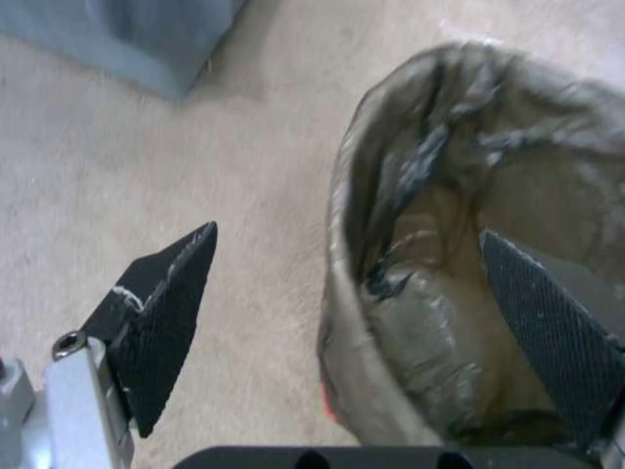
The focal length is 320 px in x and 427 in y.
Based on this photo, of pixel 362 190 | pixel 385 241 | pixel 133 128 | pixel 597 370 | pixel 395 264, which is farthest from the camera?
pixel 133 128

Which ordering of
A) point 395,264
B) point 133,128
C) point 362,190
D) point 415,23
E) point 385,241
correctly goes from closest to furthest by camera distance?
point 362,190, point 385,241, point 395,264, point 133,128, point 415,23

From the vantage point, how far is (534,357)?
0.090 metres

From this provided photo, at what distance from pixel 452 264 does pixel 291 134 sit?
0.971ft

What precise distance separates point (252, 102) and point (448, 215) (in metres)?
0.363

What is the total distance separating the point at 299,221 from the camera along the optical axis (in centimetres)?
47.2

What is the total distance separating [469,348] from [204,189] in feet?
1.345

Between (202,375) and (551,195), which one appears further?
(202,375)

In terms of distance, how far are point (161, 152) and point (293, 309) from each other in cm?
29.3

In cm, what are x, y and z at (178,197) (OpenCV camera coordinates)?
(-20.2, -4.8, 47.8)

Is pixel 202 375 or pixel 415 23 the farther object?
pixel 415 23

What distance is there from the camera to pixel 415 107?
0.775 feet

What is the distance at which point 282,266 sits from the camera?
44.4 centimetres

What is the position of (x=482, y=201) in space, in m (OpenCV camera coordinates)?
(0.177, -0.029, 0.329)

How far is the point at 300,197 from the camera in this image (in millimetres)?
489

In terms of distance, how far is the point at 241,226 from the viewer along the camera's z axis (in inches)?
18.29

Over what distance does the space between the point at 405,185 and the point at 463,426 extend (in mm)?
245

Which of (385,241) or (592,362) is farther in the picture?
(385,241)

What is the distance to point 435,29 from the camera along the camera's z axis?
2.156 feet

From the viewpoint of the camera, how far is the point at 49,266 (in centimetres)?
42.8

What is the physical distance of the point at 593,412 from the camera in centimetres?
7.3

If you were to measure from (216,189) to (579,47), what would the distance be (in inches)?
29.92

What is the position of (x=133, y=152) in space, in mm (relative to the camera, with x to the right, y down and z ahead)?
(-286, -104, 506)
